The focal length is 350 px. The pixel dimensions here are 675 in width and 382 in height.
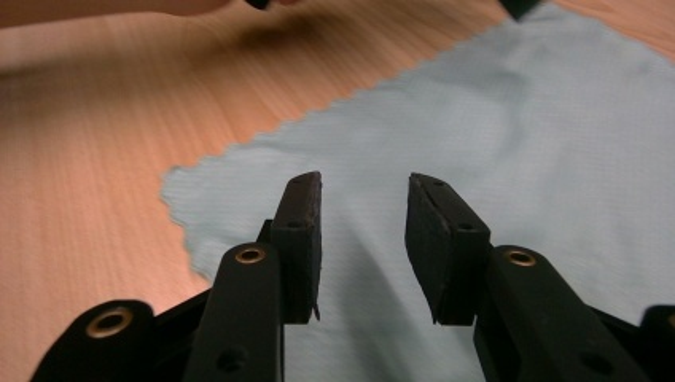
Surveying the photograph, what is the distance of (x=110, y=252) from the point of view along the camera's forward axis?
13.7 cm

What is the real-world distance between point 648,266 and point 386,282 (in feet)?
0.306

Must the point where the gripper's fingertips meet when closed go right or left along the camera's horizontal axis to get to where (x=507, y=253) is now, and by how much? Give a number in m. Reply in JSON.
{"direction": "right", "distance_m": 0.025}

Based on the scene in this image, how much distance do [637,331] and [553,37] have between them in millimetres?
195

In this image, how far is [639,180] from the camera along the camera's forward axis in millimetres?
142

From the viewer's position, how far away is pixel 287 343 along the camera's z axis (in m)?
0.115

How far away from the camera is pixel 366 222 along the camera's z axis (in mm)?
138

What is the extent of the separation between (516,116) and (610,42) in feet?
0.288

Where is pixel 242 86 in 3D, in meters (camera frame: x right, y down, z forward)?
(-0.051, -0.057, 0.189)

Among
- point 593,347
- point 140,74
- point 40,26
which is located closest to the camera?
point 593,347

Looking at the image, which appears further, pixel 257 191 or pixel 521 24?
pixel 521 24

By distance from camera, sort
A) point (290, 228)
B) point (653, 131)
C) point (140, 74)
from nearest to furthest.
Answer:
point (290, 228) < point (653, 131) < point (140, 74)

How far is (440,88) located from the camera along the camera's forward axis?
180 mm

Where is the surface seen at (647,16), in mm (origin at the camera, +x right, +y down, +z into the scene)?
(185, -104, 205)

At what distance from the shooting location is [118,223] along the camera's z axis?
144mm

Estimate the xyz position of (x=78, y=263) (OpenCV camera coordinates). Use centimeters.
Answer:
(-10.1, 2.9, 13.5)

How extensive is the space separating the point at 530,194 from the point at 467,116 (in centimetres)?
4.9

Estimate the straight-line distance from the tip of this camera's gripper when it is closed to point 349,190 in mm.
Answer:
36

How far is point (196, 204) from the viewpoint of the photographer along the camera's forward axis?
14.7 cm

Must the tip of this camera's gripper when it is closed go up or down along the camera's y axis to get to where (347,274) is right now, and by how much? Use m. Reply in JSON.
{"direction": "down", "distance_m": 0.024}

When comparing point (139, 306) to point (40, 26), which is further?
point (40, 26)

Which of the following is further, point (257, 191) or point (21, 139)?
point (21, 139)

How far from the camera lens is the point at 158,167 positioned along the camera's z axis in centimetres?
15.9

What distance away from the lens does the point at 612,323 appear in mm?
61

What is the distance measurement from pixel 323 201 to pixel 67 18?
23.6 centimetres

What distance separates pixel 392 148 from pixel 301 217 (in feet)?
0.304

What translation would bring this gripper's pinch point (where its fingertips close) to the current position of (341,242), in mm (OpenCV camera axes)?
(-7, 14, 21)
